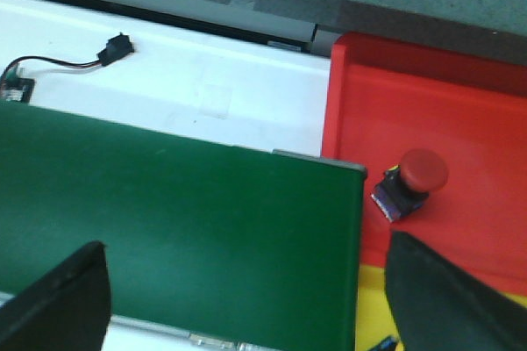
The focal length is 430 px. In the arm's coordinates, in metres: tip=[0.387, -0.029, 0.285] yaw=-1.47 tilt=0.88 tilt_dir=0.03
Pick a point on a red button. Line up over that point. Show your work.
Red button: at (412, 182)
Going straight down, the gripper lands at: (230, 350)
Gap right in the image ≈ 0.142 m
Gap up in the image ≈ 0.118 m
Image right, in the arm's axes = (cos(yaw), sin(yaw)) = (cos(-1.47), sin(-1.47)) = (0.101, -0.995)
Image up, in the arm's axes = (-sin(yaw), cos(yaw)) = (0.995, 0.101)
Move = gap right × image right + gap up × image up = 0.142 × (0.101, -0.995) + 0.118 × (0.995, 0.101) = (0.132, -0.129) m
Goal = tip + move = (0.387, -0.029) + (0.132, -0.129) = (0.519, -0.158) m
Distance to move = √(0.132² + (-0.129)²) = 0.185 m
Already lined up (within 0.02 m)? 0.185 ≥ 0.02, so no
